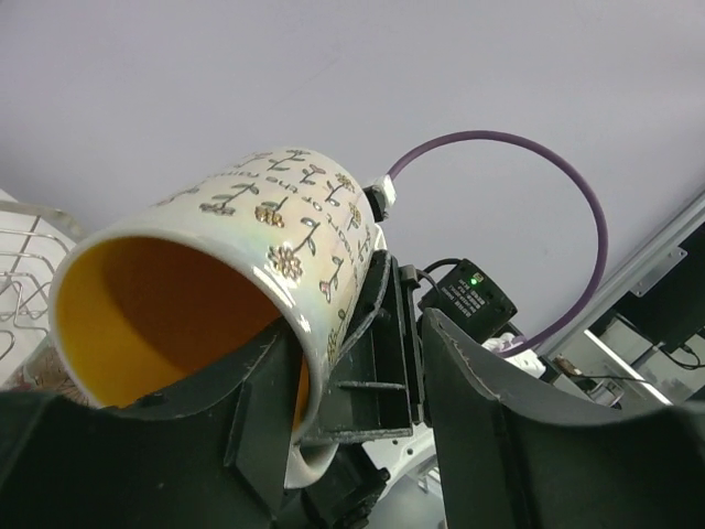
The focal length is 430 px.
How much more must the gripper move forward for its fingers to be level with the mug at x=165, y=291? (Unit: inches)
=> 0.7 inches
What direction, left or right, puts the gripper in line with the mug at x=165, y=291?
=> Left
